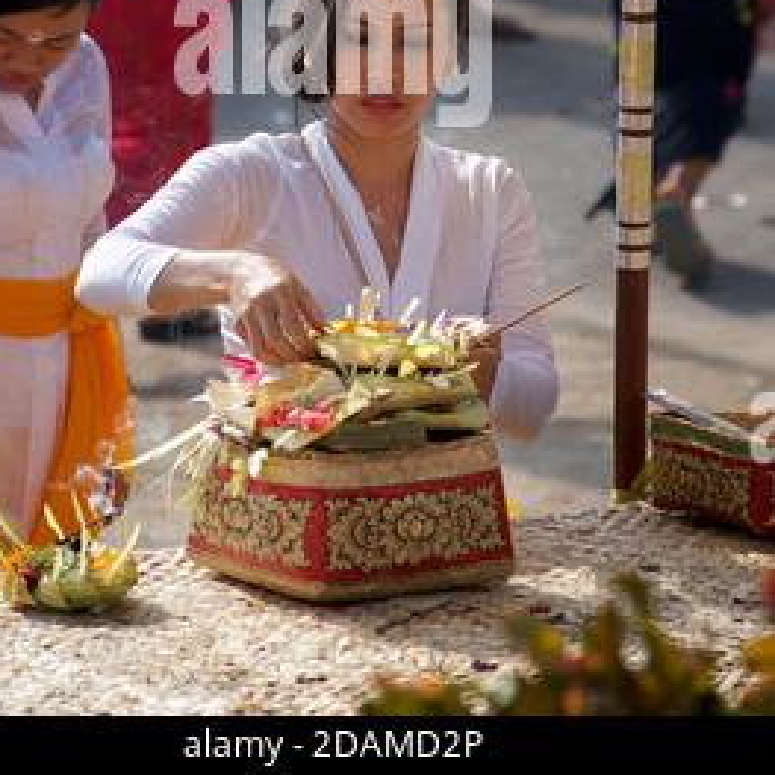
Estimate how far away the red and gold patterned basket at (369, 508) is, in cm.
561.2
